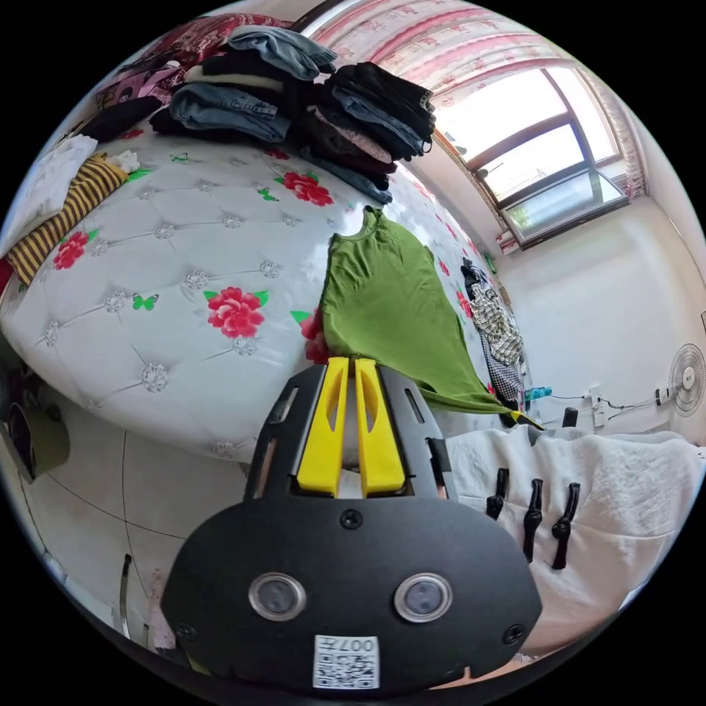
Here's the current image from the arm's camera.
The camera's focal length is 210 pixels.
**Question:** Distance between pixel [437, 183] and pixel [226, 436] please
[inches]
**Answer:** Close to 91.8 in.

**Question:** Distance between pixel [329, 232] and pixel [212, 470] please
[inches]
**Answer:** Close to 20.5 in.

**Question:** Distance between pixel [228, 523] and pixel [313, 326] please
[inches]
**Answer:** Close to 12.7 in.

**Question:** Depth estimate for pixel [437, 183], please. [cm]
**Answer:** I'd estimate 143.5 cm.

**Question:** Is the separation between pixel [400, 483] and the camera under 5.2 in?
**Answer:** yes

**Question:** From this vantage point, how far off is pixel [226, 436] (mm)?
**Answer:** Roughly 224 mm.

